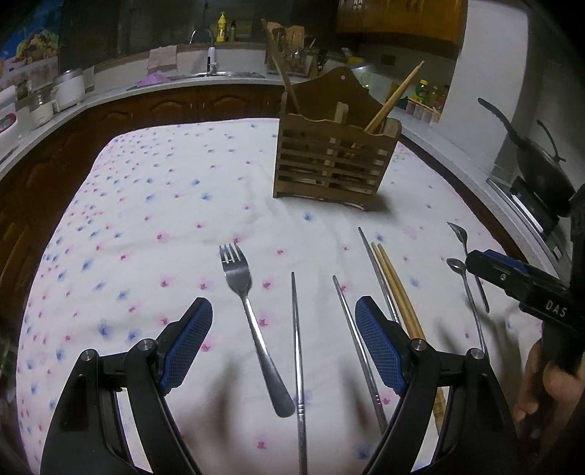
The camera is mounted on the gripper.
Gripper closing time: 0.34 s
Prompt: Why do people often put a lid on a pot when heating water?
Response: To keep the heat in

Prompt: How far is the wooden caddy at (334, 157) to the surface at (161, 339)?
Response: 25.3 centimetres

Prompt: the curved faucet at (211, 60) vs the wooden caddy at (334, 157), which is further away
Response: The curved faucet

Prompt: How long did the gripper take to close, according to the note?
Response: The gripper took 0.34 s to close.

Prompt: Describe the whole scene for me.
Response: A white speckled table in a kitchen holds several long, thin utensils and a brown slatted holder with wooden handles sticking out of it. Black gripper parts reach in from the bottom edge, and a hand is at the right. Behind the table, a dark-edged counter runs along the wall with a faucet and various kitchen items on it.

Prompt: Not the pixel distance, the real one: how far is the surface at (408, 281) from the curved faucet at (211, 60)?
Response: 163.4 centimetres

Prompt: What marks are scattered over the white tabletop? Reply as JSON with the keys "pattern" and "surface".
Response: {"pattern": "small dark specks", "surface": "white tabletop"}

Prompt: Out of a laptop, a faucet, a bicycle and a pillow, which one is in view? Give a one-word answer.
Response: Faucet

